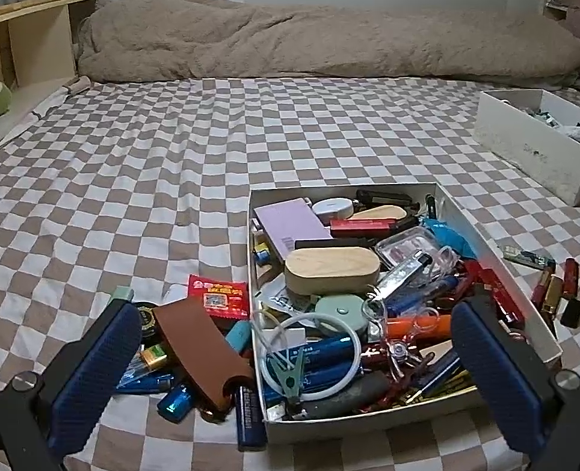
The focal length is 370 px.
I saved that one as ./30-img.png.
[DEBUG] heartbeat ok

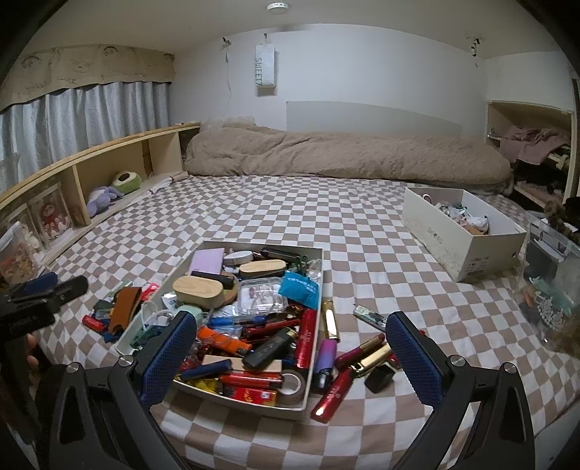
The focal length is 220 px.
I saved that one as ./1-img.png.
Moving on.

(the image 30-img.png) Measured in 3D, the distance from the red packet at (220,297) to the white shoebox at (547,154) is 61.6 centimetres.
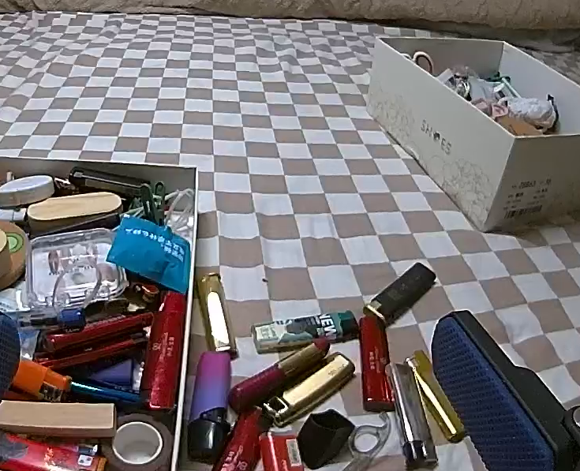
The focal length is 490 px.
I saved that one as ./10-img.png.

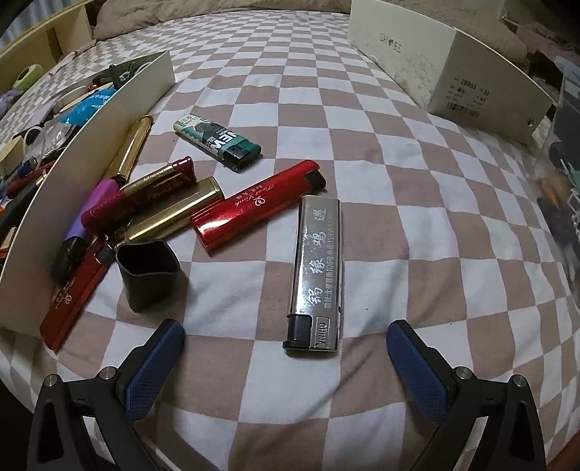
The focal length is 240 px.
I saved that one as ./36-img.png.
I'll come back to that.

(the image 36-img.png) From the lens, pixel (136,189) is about 11.5 centimetres away.
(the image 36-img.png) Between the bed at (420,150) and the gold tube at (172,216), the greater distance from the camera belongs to the bed.
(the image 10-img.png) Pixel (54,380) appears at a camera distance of 25.6 centimetres.
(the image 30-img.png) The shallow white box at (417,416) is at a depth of 25.9 centimetres.
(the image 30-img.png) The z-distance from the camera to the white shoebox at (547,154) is 55.7 centimetres.
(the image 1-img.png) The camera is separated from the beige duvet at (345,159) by 100.5 centimetres.
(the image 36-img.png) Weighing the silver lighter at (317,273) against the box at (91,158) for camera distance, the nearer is the silver lighter.
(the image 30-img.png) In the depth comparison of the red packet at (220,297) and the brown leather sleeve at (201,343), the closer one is the brown leather sleeve.
